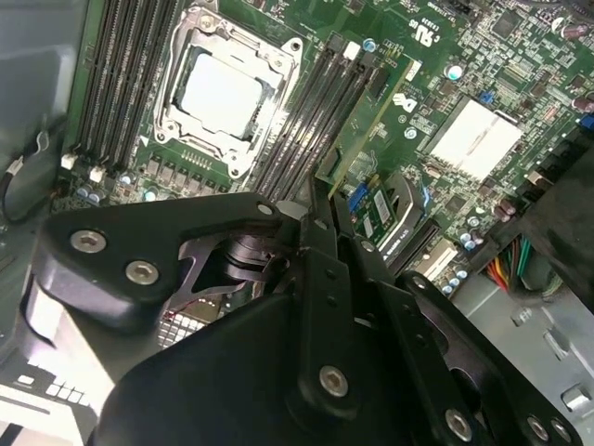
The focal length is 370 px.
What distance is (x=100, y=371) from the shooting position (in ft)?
0.205

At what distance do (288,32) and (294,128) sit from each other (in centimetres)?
5.8

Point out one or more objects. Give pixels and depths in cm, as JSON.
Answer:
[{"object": "CPU socket", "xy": [222, 92], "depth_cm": 23.1}]

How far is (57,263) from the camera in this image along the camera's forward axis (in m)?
0.065

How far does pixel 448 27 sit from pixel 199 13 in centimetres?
14.6

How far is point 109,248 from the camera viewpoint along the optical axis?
2.84 inches

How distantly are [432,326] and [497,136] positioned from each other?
0.177m

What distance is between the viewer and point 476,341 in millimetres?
101

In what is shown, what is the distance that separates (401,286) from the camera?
0.384 feet

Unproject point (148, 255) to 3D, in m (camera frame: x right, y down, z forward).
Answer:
(-0.030, 0.007, 0.075)

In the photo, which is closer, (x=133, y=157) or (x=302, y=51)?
(x=302, y=51)

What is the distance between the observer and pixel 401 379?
76 millimetres

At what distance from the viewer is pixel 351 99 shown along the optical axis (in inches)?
9.25

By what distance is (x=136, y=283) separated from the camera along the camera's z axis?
2.68 inches

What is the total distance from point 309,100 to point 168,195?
12.7 cm

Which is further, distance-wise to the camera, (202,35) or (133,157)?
(133,157)

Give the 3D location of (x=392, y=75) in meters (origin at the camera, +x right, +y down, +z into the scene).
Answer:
(0.058, -0.088, 0.221)

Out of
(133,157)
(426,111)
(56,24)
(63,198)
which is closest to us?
(56,24)
